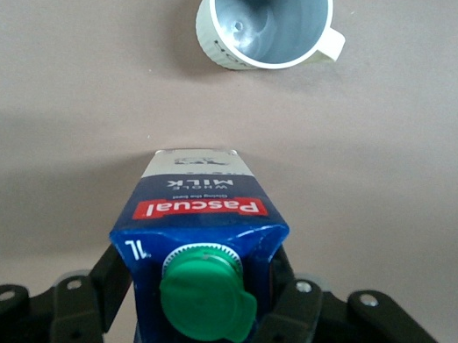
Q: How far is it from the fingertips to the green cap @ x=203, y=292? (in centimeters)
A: About 5.3 cm
